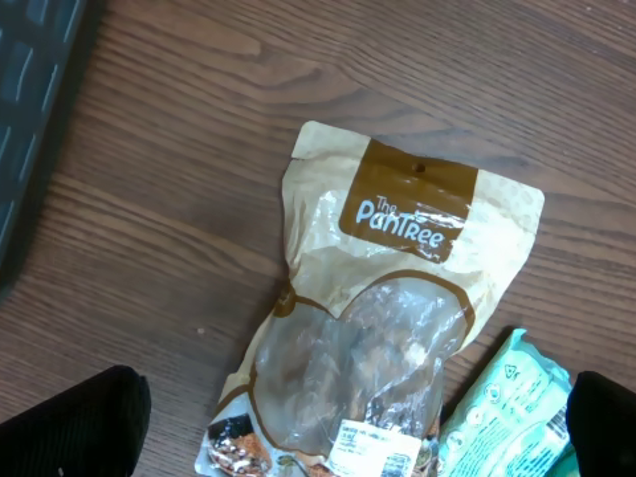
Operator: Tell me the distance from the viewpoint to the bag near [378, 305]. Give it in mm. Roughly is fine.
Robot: 244
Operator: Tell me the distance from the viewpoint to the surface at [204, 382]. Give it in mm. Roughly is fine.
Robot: 283
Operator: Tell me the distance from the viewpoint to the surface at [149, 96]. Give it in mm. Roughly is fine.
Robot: 273
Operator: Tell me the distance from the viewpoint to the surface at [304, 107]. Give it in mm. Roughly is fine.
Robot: 273
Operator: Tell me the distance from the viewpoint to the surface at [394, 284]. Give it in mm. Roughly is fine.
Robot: 246
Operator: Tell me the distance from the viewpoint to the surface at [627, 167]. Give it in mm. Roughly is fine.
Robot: 275
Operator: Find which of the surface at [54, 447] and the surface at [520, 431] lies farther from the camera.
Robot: surface at [520, 431]
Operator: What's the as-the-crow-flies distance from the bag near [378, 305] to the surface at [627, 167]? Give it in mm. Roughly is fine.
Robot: 198
